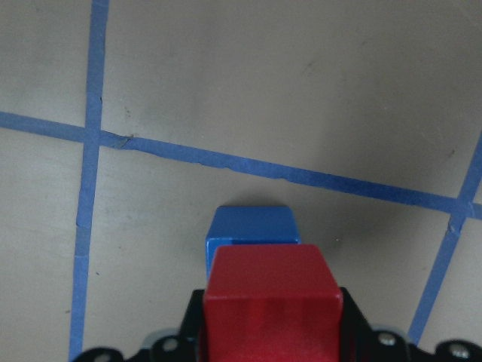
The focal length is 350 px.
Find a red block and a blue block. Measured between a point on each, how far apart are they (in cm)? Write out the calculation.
Red block: pixel (273, 299), depth ≈ 12.4 cm
Blue block: pixel (236, 225), depth ≈ 19.5 cm
Gap across the image ≈ 2.2 cm
Depth gap = 19.5 − 12.4 = 7.1 cm
Total distance = √(gap across the image² + depth gap²) = √(2.2² + 7.1²) = 7.4 cm
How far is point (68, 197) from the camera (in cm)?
22.8
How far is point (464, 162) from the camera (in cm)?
21.2
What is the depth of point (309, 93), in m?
0.205
